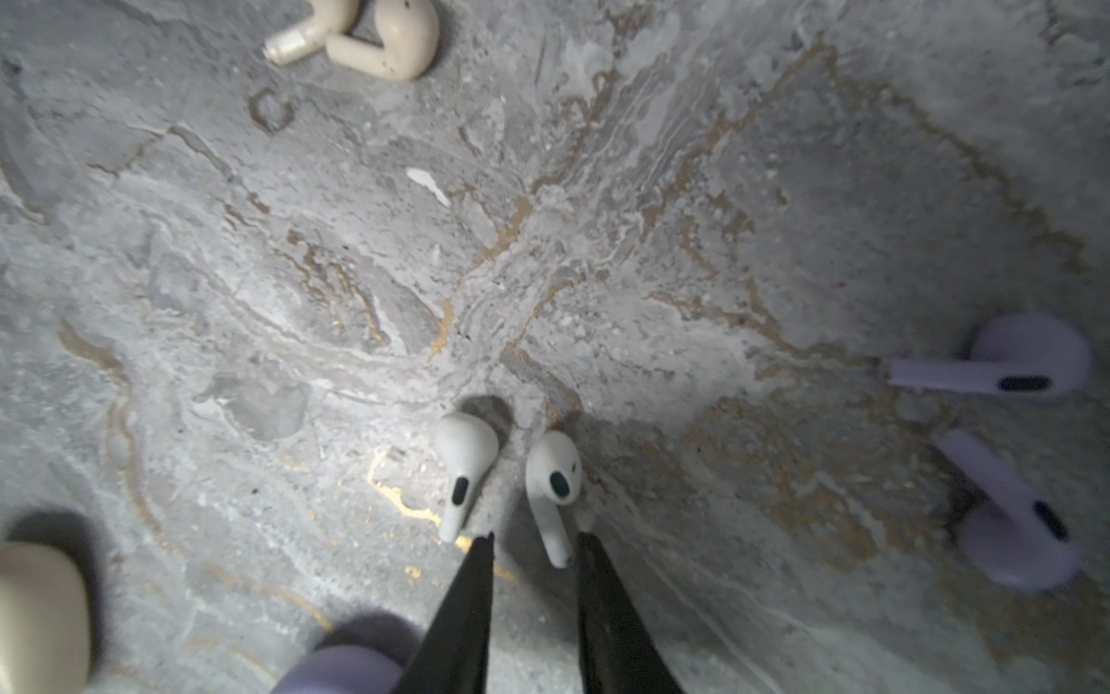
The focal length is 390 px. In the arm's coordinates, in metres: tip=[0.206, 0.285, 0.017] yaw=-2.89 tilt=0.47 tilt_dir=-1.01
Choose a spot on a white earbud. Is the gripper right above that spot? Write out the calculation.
White earbud: pixel (402, 56)
Spot straight below the gripper: (536, 537)
Error right in the image ≈ -0.031 m
Error up in the image ≈ 0.115 m
Image right, in the arm's axes = (cos(yaw), sin(yaw)) = (cos(-2.89), sin(-2.89)) = (-0.969, -0.249)
Image up, in the arm's axes = (-sin(yaw), cos(yaw)) = (0.249, -0.969)
Move = error right · image right + error up · image up = -0.031 · (-0.969, -0.249) + 0.115 · (0.249, -0.969) = (0.059, -0.104) m
New position = tip + move = (0.206, 0.285) + (0.059, -0.104) = (0.265, 0.181) m
Length of the move = √(0.059² + (-0.104)²) = 0.120 m
Lined up (within 0.02 m)? 0.120 ≥ 0.02, so no
